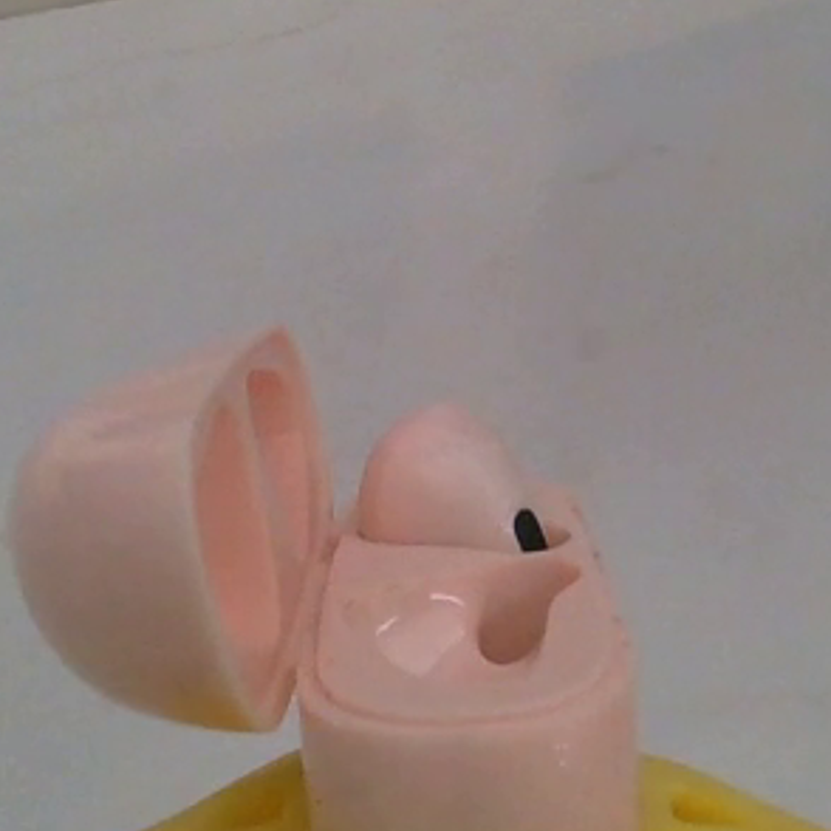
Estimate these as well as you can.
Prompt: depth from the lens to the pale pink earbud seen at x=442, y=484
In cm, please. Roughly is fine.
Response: Roughly 8 centimetres from the viewpoint.

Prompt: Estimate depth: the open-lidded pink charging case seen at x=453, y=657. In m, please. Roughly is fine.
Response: 0.07 metres, roughly.

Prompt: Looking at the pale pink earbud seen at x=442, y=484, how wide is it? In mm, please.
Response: Close to 12 millimetres.

